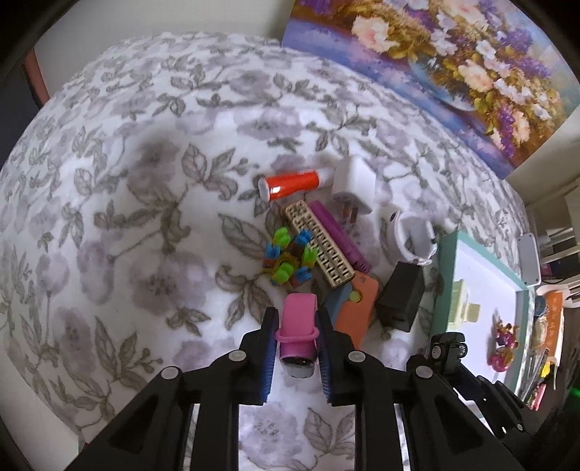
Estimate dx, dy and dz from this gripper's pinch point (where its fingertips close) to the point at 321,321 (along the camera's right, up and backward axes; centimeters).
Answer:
(1.4, 0.3, 2.8)

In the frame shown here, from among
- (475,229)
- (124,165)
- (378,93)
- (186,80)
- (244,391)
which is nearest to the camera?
(244,391)

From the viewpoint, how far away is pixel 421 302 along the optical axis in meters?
0.207

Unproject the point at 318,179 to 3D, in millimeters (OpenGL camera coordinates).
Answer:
(22, 68, -193)

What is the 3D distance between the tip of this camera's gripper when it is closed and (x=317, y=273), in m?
0.065

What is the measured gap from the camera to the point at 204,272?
168 millimetres

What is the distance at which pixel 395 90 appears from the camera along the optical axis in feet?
0.993

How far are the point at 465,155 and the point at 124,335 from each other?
57.6 cm

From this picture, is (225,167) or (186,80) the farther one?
(186,80)

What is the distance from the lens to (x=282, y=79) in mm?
246

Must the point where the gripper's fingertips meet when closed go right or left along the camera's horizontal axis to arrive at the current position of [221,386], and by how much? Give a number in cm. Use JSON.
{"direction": "left", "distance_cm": 2.3}

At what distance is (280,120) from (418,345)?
0.287 meters

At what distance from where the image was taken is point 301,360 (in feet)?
0.328

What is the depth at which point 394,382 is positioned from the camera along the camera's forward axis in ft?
0.212

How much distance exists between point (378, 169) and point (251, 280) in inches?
7.43

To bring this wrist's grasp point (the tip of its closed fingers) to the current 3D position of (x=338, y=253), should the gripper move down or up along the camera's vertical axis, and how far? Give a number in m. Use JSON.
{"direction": "up", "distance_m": 0.036}

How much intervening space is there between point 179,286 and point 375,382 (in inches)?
6.12

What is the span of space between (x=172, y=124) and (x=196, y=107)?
41 millimetres

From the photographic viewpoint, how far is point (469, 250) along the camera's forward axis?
9.04 inches

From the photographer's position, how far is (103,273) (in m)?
0.144

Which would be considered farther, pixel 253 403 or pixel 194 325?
pixel 194 325

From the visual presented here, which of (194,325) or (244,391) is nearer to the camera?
(244,391)

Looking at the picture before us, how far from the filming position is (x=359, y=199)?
0.600 ft

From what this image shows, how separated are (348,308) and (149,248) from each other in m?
0.172

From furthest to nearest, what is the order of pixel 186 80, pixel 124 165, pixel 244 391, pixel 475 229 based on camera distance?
pixel 475 229 → pixel 186 80 → pixel 124 165 → pixel 244 391

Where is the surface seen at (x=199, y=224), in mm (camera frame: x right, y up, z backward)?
(-80, 26, -176)

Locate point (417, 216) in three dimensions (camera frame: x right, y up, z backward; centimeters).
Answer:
(12.8, 4.0, -20.4)
